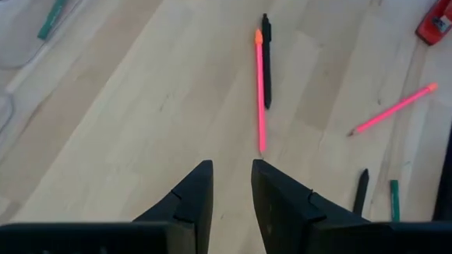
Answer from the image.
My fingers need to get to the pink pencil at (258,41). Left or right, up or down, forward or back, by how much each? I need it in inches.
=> Right by 2.4 in, up by 2.1 in, forward by 11.1 in.
